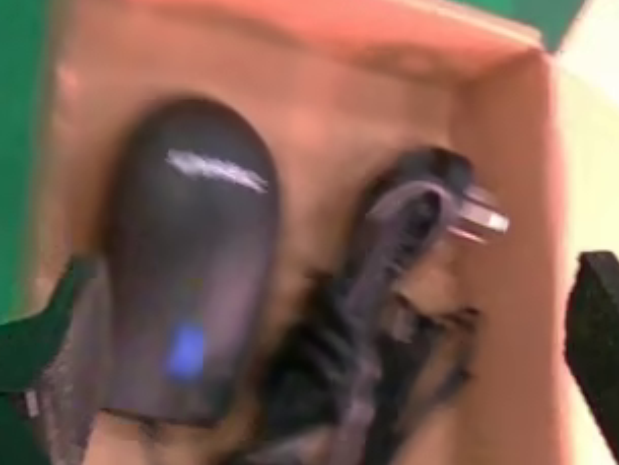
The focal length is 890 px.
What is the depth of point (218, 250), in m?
0.254
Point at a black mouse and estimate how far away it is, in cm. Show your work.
Location: (191, 248)
Endpoints: (170, 423), (206, 100)
Apparent size = sqrt((206 - 170)^2 + (423 - 100)^2) = 325 px
Physical size: about 9.5 cm
Depth = focal length * physical size / apparent size = 890 * 9.5 / 325 = 26.0 cm
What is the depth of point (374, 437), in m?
0.293
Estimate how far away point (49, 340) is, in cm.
12.5
